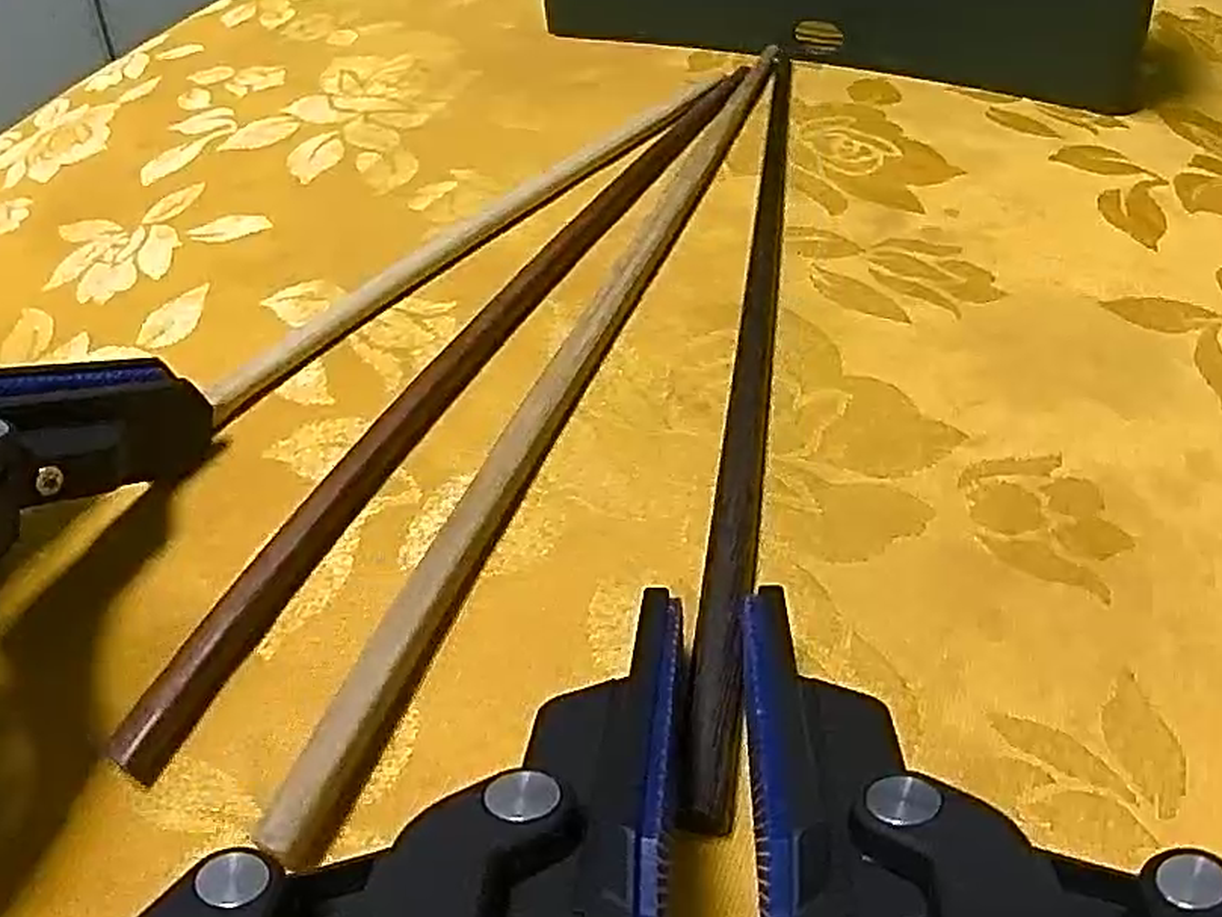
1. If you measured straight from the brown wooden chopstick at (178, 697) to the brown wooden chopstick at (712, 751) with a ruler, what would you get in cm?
About 8.0 cm
